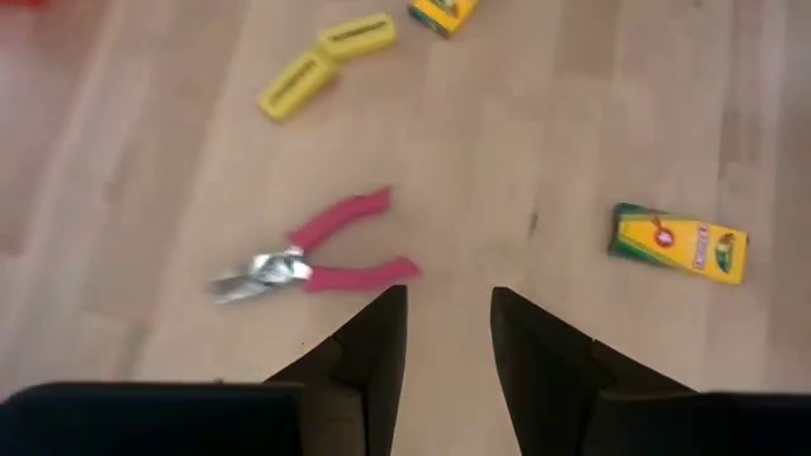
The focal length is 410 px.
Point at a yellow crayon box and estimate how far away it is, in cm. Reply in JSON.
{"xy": [665, 240], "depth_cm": 29.6}
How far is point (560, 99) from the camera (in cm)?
31.6
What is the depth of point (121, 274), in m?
0.269
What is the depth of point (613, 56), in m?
0.327
